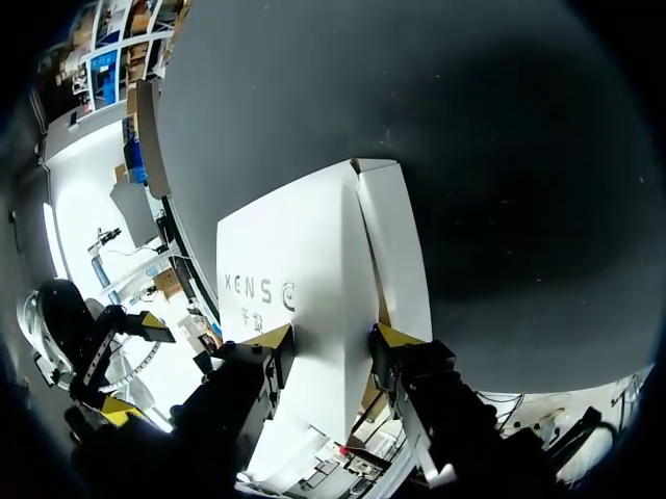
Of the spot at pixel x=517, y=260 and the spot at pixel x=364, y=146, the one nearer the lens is the spot at pixel x=517, y=260.
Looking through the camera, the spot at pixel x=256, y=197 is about twenty-two centimetres away.
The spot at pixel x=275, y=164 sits eighteen centimetres from the camera.
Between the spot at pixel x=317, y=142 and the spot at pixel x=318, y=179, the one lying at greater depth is the spot at pixel x=317, y=142.
